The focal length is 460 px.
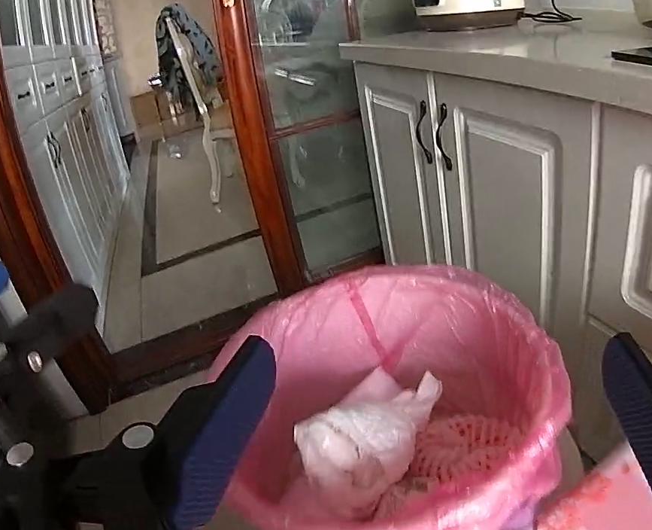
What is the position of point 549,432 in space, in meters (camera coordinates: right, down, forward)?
(0.110, 0.090, 0.209)

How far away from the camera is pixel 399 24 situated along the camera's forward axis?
128.4 centimetres

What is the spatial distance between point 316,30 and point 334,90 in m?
0.192

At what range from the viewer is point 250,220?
2.281 metres

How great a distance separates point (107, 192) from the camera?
8.144 feet

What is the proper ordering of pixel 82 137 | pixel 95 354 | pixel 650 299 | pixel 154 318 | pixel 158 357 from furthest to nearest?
pixel 82 137 → pixel 154 318 → pixel 158 357 → pixel 95 354 → pixel 650 299

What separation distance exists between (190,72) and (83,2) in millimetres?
1239

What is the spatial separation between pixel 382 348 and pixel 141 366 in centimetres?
128.0

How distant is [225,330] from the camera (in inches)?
61.22

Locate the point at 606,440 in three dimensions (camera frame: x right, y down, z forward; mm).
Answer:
(462, 321, 656)

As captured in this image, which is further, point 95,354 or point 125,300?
point 125,300

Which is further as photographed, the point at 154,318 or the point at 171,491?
the point at 154,318

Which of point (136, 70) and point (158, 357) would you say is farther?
point (136, 70)

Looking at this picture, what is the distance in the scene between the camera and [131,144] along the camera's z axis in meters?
4.306

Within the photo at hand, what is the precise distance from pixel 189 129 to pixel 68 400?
12.219 feet

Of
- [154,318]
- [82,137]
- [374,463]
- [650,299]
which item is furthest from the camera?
[82,137]

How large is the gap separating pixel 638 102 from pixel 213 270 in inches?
69.38

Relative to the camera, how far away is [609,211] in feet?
1.642

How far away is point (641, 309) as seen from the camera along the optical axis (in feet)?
1.642

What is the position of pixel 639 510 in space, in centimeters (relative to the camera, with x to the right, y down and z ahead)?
(18.8, 16.8, 21.9)

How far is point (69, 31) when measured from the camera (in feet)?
6.813

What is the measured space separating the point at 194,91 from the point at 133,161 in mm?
2076

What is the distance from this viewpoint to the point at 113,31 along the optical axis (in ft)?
14.183
